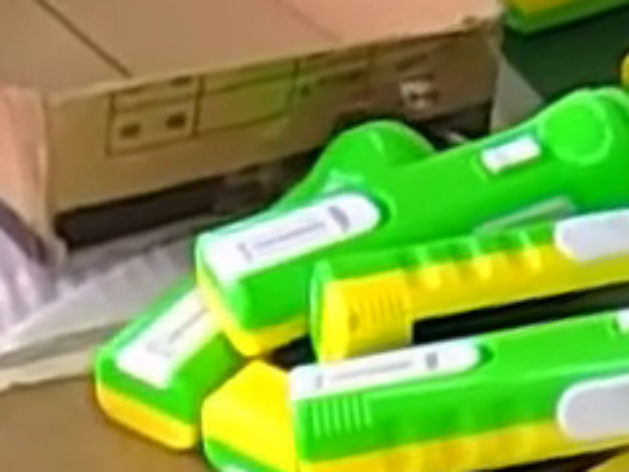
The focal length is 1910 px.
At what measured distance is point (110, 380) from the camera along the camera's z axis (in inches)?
24.36

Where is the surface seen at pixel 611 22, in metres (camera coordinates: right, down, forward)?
(0.135, -0.097, 0.858)

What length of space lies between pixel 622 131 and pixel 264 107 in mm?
135

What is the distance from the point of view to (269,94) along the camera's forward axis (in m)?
0.674

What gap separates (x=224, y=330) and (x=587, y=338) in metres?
0.121

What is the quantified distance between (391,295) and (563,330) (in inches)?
2.06

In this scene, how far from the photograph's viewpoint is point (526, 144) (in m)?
0.610

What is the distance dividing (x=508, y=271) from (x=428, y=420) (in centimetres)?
5.9

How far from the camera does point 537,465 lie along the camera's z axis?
21.55 inches

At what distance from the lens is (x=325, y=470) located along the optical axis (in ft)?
1.799

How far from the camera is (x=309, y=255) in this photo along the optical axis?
592 millimetres

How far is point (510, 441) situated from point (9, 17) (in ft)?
1.414

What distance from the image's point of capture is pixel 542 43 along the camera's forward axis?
855 millimetres

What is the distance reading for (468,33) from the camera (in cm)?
70.5

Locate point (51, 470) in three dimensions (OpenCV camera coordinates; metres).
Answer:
(-0.082, 0.073, 0.612)

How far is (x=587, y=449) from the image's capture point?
1.779 ft

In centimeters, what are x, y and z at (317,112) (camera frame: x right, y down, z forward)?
(0.1, -4.5, 69.0)

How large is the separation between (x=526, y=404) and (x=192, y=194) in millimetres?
200
